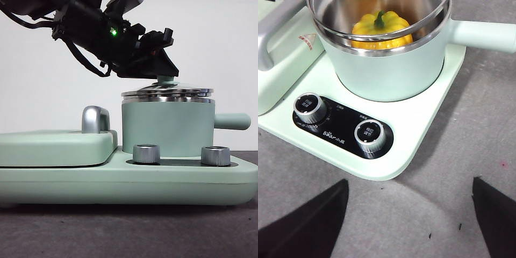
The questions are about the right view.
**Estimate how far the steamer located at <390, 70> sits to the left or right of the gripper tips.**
left: 0.8 in

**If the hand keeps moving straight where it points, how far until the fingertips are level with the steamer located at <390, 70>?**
6.3 in

